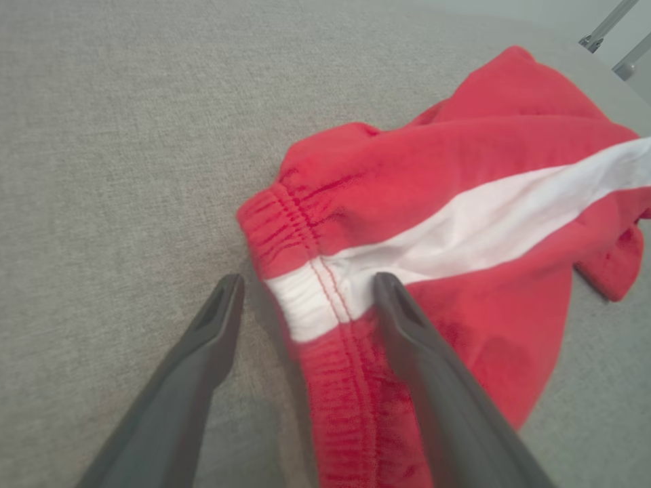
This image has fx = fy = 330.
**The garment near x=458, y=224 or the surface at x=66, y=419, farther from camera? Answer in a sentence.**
Checking the garment near x=458, y=224 against the surface at x=66, y=419, the farther from the camera turns out to be the garment near x=458, y=224.

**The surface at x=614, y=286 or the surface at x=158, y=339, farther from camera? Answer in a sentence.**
Checking the surface at x=614, y=286 against the surface at x=158, y=339, the farther from the camera turns out to be the surface at x=614, y=286.

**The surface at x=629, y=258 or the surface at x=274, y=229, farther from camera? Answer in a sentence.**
Checking the surface at x=629, y=258 against the surface at x=274, y=229, the farther from the camera turns out to be the surface at x=629, y=258.

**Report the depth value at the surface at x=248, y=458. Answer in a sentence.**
The z-distance from the camera to the surface at x=248, y=458 is 10.3 cm.

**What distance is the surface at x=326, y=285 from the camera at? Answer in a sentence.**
The estimated depth of the surface at x=326, y=285 from the camera is 10.2 cm.

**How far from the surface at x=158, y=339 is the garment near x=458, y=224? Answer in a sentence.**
The distance separating the garment near x=458, y=224 and the surface at x=158, y=339 is roughly 11.3 cm.

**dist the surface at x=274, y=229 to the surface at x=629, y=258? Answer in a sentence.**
The estimated distance from the surface at x=629, y=258 to the surface at x=274, y=229 is 21.5 cm.

